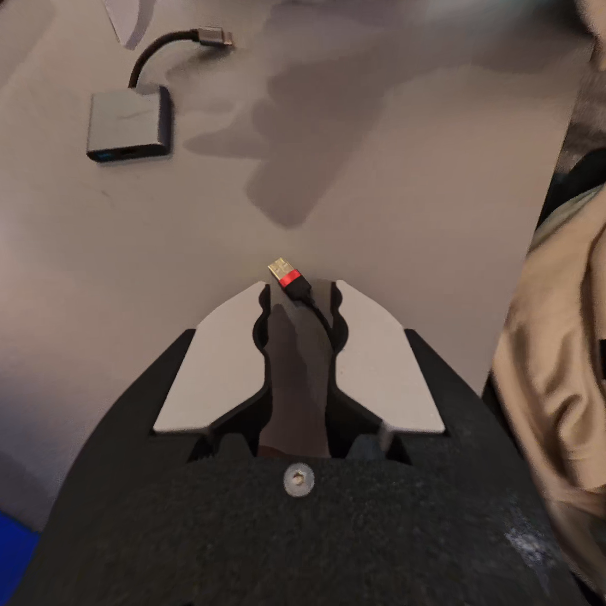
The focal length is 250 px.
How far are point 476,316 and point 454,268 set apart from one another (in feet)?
0.10

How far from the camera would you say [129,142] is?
0.585ft

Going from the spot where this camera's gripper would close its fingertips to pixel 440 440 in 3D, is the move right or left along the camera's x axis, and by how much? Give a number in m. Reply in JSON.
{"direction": "right", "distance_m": 0.033}

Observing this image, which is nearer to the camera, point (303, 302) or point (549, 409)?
point (303, 302)

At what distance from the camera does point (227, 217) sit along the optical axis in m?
0.17

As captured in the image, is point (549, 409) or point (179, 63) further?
point (549, 409)

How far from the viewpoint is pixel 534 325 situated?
241 mm

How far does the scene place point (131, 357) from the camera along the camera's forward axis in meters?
0.16

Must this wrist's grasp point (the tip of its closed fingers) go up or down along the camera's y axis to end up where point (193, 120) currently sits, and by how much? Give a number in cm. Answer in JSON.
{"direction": "up", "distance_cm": 12.9}

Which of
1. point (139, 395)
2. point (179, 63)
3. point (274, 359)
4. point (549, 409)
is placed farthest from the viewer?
point (549, 409)

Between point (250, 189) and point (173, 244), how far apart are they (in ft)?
0.21

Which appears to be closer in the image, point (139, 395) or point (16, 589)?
point (16, 589)

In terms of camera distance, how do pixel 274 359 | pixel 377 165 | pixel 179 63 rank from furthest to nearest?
1. pixel 179 63
2. pixel 377 165
3. pixel 274 359

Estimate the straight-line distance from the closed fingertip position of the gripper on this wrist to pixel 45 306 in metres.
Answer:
0.17

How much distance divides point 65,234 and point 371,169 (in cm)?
21.9

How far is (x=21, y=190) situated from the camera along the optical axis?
0.19 m

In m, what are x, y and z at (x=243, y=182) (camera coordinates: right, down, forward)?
(-0.042, -0.085, 0.180)

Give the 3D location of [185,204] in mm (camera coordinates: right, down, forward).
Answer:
(-83, -70, 179)

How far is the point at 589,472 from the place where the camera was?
201 mm

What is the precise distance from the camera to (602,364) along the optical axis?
21.1 centimetres

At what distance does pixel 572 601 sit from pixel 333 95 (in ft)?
0.82

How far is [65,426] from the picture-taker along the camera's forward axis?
152mm

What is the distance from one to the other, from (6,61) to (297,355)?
35.1 centimetres

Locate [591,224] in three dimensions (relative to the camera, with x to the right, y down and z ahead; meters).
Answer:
(0.281, -0.076, 0.248)

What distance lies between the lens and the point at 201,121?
0.19m

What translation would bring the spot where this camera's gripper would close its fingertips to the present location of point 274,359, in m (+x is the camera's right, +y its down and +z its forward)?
(-0.016, 0.044, 0.010)

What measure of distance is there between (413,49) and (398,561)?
0.29 meters
